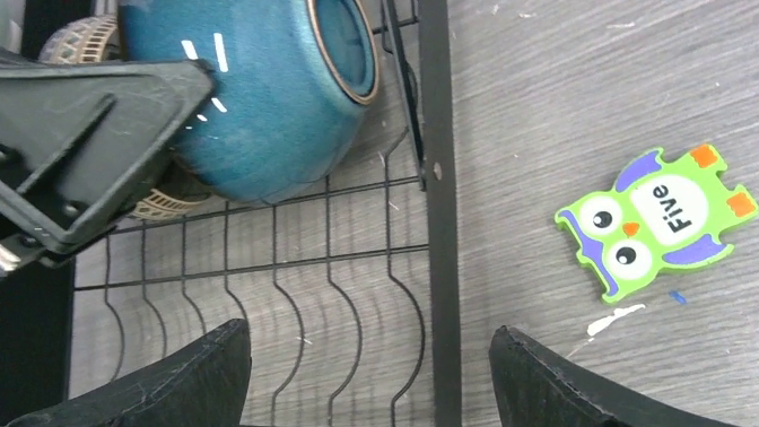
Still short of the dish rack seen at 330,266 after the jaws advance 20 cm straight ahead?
No

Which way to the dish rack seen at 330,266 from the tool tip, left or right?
left

